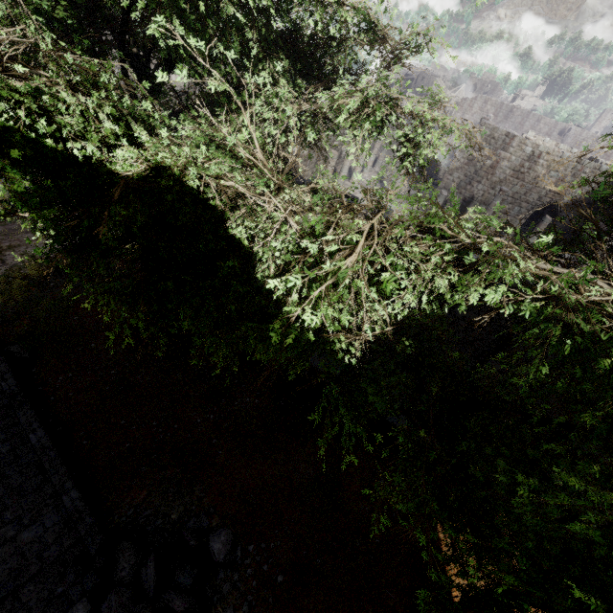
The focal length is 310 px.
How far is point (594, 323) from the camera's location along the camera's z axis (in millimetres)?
2707

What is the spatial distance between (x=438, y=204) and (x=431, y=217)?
0.14 metres

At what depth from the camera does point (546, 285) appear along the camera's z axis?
304cm

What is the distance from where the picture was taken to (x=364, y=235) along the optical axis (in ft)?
9.30

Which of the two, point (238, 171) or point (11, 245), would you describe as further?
point (11, 245)

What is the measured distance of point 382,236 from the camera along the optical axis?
2.97 m

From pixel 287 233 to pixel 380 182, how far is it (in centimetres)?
2732

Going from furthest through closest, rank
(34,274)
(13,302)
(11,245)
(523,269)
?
(11,245), (34,274), (13,302), (523,269)

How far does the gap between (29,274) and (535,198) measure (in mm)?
31337

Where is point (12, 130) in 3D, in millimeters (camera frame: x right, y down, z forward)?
(-3560, -2131, 3717)

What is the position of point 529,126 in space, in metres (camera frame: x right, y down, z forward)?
(41.57, -33.53, 57.22)

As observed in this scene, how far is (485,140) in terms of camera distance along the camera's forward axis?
22359 millimetres

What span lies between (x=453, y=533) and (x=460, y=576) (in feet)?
2.69

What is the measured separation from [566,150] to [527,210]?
10.5m

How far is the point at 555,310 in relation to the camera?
279 cm

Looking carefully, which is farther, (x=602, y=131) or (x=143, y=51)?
(x=602, y=131)

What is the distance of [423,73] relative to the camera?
70.2 m

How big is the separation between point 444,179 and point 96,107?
25940 mm

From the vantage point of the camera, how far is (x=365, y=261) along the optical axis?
2.63 meters

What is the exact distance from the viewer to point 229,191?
368 cm

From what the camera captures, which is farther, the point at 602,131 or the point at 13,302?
the point at 602,131

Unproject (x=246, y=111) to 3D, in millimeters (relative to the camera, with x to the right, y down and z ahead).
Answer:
(-1135, -3696, 5812)

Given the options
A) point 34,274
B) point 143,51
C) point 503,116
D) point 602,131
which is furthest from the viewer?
point 602,131
